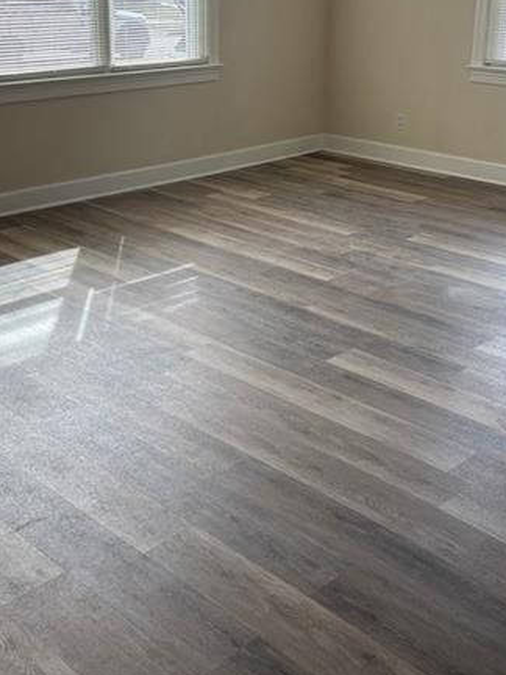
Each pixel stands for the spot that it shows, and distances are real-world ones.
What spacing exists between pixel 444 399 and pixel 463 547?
83cm

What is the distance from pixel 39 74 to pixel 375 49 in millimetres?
2760

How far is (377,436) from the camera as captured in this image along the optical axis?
9.41 feet

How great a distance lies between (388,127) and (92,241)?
2.93 metres

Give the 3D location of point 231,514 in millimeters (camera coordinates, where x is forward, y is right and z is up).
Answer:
(2478, -60, -493)

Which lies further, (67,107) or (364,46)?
(364,46)

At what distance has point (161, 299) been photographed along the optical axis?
3931 mm

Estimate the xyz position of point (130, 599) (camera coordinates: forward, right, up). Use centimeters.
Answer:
(218, -30, -63)

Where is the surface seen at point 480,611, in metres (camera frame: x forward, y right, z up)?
(2.15, 0.55, -0.65)

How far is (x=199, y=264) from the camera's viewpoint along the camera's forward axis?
14.3 ft

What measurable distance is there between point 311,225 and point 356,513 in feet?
9.20

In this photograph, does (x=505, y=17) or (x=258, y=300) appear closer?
(x=258, y=300)

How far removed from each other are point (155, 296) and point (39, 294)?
54 cm

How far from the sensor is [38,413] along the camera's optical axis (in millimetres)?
2976

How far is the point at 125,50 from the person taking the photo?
5.41 meters

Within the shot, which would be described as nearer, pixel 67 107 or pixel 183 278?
pixel 183 278

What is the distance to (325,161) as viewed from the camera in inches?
262

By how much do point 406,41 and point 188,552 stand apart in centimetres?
498

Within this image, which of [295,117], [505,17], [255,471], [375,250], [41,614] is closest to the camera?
[41,614]

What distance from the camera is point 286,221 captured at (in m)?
5.13

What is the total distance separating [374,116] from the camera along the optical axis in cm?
663

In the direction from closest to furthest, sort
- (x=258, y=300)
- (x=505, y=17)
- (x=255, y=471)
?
1. (x=255, y=471)
2. (x=258, y=300)
3. (x=505, y=17)

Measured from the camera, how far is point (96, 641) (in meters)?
2.05
